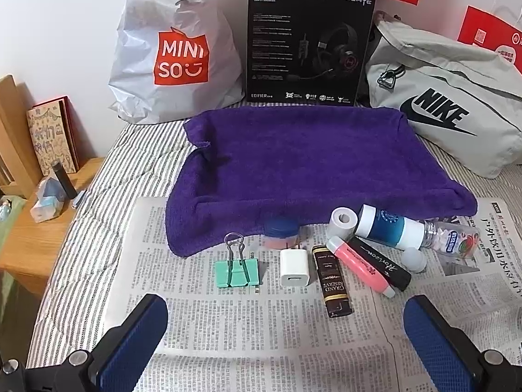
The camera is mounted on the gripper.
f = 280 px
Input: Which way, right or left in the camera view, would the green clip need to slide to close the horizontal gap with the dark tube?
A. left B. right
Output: B
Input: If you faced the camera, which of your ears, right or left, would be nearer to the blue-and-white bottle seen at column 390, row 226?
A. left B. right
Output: A
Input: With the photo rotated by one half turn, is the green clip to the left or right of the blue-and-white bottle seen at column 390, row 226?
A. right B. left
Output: A
